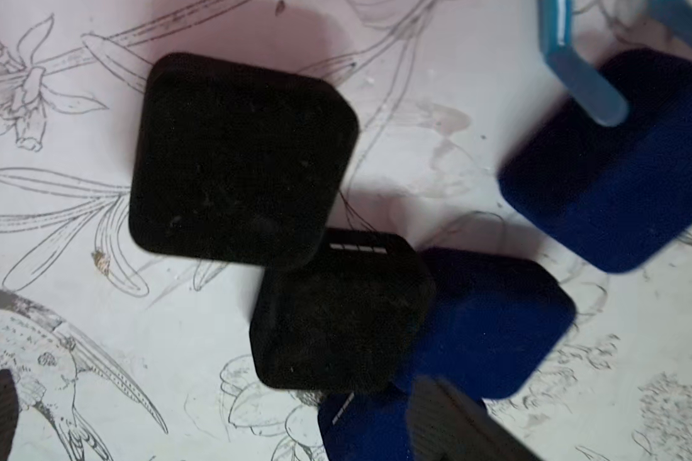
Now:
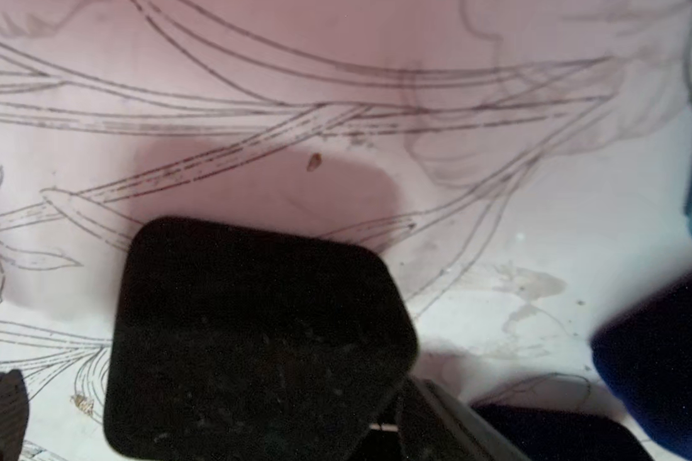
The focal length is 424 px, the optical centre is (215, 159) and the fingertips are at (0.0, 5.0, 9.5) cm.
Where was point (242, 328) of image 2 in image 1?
[235, 97]
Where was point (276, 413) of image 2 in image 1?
[262, 190]
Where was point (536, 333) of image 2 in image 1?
[456, 168]
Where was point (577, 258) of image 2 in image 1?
[474, 93]
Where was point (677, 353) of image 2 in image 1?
[550, 158]
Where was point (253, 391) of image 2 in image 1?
[244, 165]
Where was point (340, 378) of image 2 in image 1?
[305, 148]
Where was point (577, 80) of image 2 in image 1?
out of view
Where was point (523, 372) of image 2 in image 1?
[452, 211]
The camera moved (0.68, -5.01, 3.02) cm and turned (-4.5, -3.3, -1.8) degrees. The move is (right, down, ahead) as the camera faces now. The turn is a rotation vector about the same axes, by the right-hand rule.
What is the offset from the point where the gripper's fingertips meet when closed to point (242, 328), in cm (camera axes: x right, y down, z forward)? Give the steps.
In image 1: (235, 97)
Lens distortion: small
With the camera's turn undone = (235, 97) rotated by (4.5, 3.3, 1.8) degrees = (263, 63)
Shift in y = 63 - 328 = -265 px
Pixels from centre = 63 - 159 = -96 px
Depth = (focal length · move down - pixels from centre · move ahead) / shift = (424 · (-5.01) - (-96) · 3.02) / (-265) = (-2124.24 - (-289.92)) / (-265) = -1834.32 / (-265) = 6.9 cm
Right of the camera ≈ 0.4 cm
Down from the camera ≈ 2.6 cm
From the fingertips = (right, down, depth) - fingertips = (0.4, 2.6, 6.9) - (0.0, 5.0, 9.5) = (0.4, -2.4, -2.6) cm
If I closed now, would that point be between the fingertips? no
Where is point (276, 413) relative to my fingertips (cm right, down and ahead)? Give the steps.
In image 1: (262, 190)
Lens distortion: small
With the camera's turn undone = (262, 190) rotated by (4.5, 3.3, 1.8) degrees = (286, 159)
Shift in y = 159 - 413 = -254 px
Pixels from centre = 159 - 159 = 0 px
Depth = (focal length · move down - pixels from centre · move ahead) / shift = (424 · (-5.01) - 0 · 3.02) / (-254) = (-2124.24 - 0) / (-254) = -2124.24 / (-254) = 8.4 cm
Right of the camera ≈ 1.2 cm
Down from the camera ≈ 4.7 cm
From the fingertips = (right, down, depth) - fingertips = (1.2, 4.7, 8.4) - (0.0, 5.0, 9.5) = (1.2, -0.3, -1.1) cm
If I closed now, would that point be between the fingertips? yes
